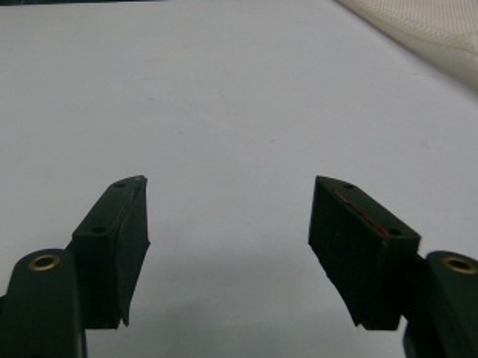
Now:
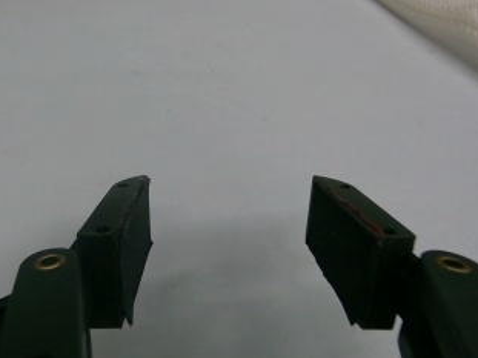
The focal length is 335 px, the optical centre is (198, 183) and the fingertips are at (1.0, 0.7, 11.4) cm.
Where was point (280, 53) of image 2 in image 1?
[287, 79]
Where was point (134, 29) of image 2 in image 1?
[149, 60]
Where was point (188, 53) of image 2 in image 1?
[199, 80]
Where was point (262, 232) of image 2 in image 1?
[268, 245]
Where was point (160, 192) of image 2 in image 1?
[169, 208]
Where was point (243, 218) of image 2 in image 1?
[250, 231]
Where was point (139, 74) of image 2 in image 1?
[152, 100]
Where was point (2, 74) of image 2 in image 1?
[29, 102]
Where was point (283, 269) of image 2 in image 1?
[288, 280]
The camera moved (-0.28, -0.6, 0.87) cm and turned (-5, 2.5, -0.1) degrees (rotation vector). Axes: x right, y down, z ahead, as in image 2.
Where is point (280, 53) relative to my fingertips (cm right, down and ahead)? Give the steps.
In image 1: (287, 79)
Lens distortion: small
With the camera's turn undone = (287, 79) rotated by (5, -2.5, 0.1) degrees = (274, 47)
Parallax in x = 274 - 280 = -6 px, too small to triangulate
Estimated depth: about 22.3 cm
Right of the camera = (x - centre x) * depth / focal length = (280 - 198) * 22.3 / 335 = 5.5 cm
Down from the camera = (y - centre y) * depth / focal length = (53 - 183) * 22.3 / 335 = -8.7 cm
Offset = (right, down, depth) - fingertips = (5.5, -8.7, 22.3) - (1.0, 0.7, 11.4) = (4.5, -9.4, 10.9) cm
Would closing now pinch that exact spot? no
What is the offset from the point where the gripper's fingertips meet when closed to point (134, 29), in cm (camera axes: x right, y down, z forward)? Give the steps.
In image 1: (149, 60)
Lens distortion: small
With the camera's turn undone = (149, 60) rotated by (5, -2.5, 0.1) degrees = (132, 24)
Parallax in y = 24 - 29 = -5 px, too small to triangulate
Estimated depth: about 22.5 cm
Right of the camera = (x - centre x) * depth / focal length = (134 - 198) * 22.5 / 335 = -4.3 cm
Down from the camera = (y - centre y) * depth / focal length = (29 - 183) * 22.5 / 335 = -10.3 cm
Offset = (right, down, depth) - fingertips = (-4.3, -10.3, 22.5) - (1.0, 0.7, 11.4) = (-5.3, -11.0, 11.1) cm
Would closing now pinch that exact spot? no
